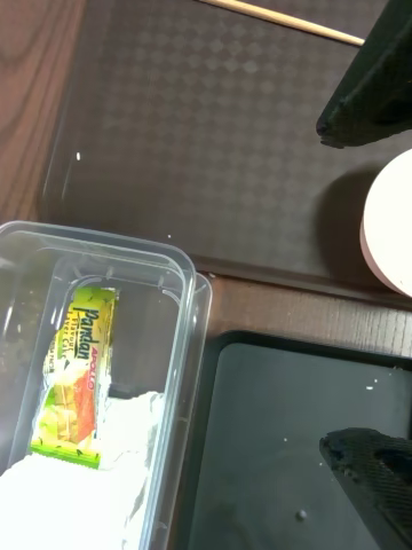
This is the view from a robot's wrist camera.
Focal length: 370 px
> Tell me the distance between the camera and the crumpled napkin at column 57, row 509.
Around 264 mm
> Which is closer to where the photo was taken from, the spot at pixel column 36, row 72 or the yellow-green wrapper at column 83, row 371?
The yellow-green wrapper at column 83, row 371
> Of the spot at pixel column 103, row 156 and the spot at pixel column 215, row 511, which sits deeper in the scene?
The spot at pixel column 103, row 156
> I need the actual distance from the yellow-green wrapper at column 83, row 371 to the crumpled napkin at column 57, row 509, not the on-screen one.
Around 100 mm
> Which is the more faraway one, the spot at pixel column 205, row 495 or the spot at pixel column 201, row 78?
The spot at pixel column 201, row 78
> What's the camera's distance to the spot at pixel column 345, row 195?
Around 317 mm
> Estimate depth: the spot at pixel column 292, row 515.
Around 282 mm
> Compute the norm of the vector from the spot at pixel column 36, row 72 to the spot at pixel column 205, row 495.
Around 420 mm
